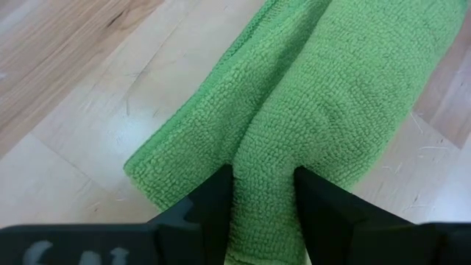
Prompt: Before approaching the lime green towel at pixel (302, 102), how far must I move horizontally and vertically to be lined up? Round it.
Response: 2 centimetres right / 4 centimetres up

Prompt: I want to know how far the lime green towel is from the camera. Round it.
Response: 9 centimetres

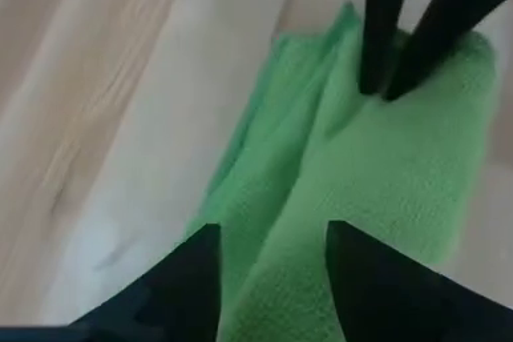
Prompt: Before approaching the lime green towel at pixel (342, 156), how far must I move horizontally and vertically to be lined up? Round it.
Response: 3 centimetres right / 1 centimetre up

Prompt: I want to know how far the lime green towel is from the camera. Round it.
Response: 15 centimetres

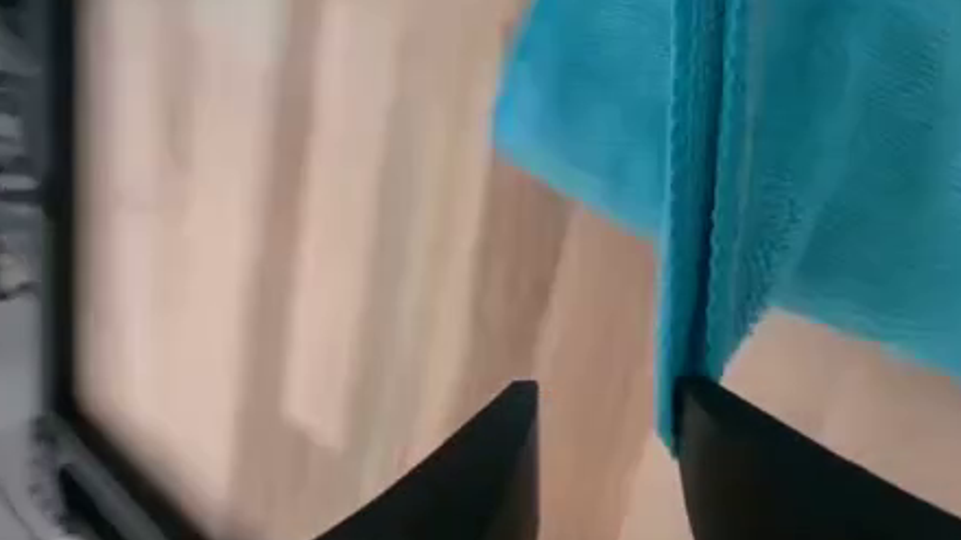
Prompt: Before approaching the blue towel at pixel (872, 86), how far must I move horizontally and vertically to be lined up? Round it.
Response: 6 centimetres right / 4 centimetres up

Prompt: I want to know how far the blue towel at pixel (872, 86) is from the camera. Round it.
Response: 15 centimetres

